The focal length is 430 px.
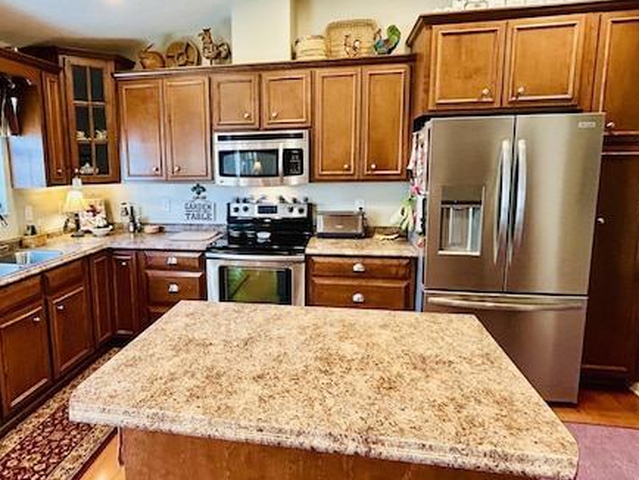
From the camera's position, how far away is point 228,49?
11.1 ft

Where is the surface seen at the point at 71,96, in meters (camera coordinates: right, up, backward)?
(-1.91, 1.10, -3.03)

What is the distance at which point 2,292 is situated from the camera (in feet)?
6.91

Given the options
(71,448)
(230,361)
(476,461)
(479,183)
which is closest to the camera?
(476,461)

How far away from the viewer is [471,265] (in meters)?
2.74

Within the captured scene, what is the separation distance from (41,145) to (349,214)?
2.35 meters

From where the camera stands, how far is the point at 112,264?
3163 millimetres

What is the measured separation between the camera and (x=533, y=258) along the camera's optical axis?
2.71 meters

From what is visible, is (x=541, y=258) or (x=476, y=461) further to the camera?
(x=541, y=258)

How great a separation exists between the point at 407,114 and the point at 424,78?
40 cm

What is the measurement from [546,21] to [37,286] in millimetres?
3347

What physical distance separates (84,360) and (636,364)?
3.65m

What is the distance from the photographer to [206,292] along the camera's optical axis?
316 cm

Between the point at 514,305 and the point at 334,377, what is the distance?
1930 mm

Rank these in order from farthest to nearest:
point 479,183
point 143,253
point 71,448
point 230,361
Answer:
point 143,253 > point 479,183 > point 71,448 > point 230,361

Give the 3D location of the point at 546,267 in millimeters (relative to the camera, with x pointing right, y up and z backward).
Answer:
(1292, -151, -2723)

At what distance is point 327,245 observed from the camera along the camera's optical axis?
319cm

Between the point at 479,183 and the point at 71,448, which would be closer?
the point at 71,448

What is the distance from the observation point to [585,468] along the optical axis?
7.74ft

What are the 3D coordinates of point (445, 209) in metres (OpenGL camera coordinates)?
(0.73, 0.19, -2.70)

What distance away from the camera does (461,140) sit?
2.59 metres

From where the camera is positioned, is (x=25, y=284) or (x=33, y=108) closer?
(x=25, y=284)

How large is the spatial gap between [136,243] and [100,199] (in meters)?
0.86
